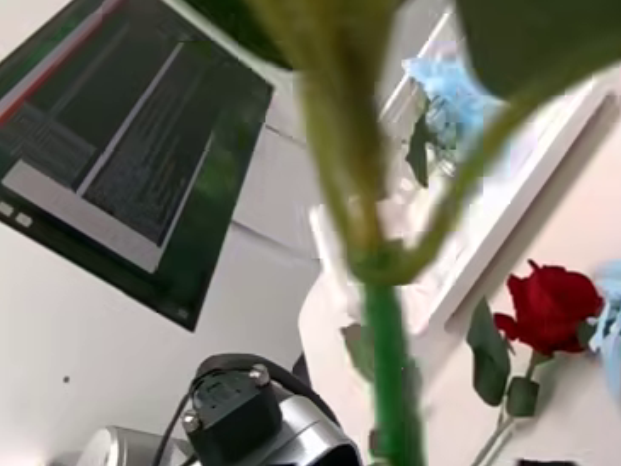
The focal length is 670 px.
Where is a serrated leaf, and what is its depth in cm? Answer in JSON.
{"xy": [521, 397], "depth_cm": 54.5}
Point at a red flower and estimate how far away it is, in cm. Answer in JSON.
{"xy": [546, 310], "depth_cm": 51.6}
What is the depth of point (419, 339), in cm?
68.6
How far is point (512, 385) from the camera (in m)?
0.56
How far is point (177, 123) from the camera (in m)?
1.75
